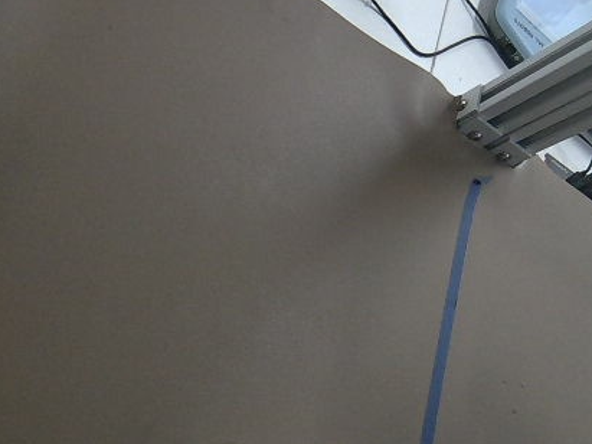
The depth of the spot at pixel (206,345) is 36 cm.
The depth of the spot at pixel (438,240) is 47 cm.
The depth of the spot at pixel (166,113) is 39 cm.
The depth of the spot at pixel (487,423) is 45 cm.
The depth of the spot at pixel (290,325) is 39 cm.
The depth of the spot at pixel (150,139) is 38 cm.
